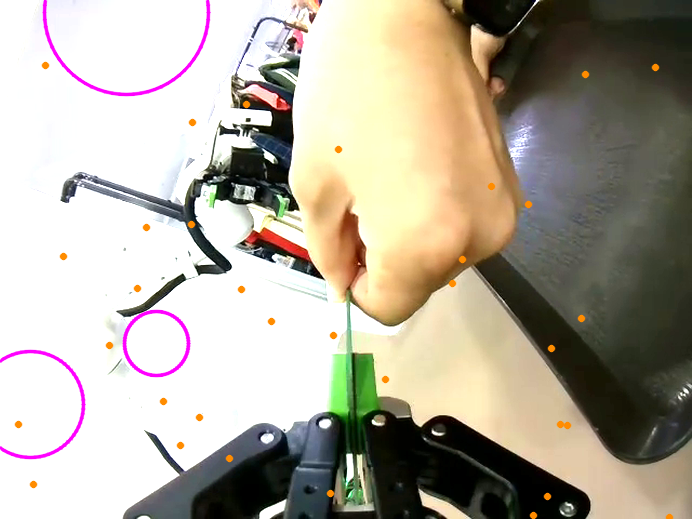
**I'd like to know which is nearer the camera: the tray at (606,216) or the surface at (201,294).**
The tray at (606,216).

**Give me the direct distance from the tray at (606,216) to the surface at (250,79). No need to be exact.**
Approximately 1.7 m.

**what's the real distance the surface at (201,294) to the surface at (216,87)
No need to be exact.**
Approximately 5.0 m.

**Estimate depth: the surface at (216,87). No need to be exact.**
Approximately 5.5 m.

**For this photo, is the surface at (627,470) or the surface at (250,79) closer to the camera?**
The surface at (627,470).

